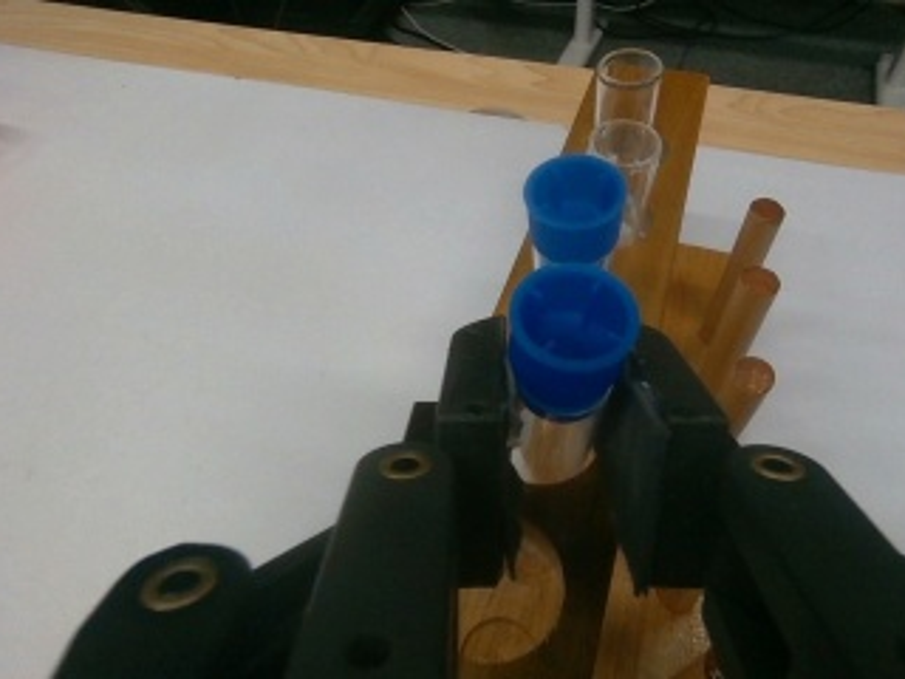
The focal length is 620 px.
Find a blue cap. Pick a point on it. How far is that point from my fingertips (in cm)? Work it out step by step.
Where the fingertips would meet: pixel (542, 385), depth ≈ 11.2 cm
Blue cap: pixel (575, 190), depth ≈ 8.4 cm
Forward = object depth − fingertip depth = 8.4 − 11.2 = -2.8 cm
Right of the fingertips ≈ 0.2 cm
Down from the fingertips ≈ -2.9 cm
Distance = √(forward² + right² + down²) = √((-2.8)² + 0.2² + (-2.9)²) = 4.0 cm
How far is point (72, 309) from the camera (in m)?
0.25
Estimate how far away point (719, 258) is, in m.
0.23
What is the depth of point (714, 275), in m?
0.23
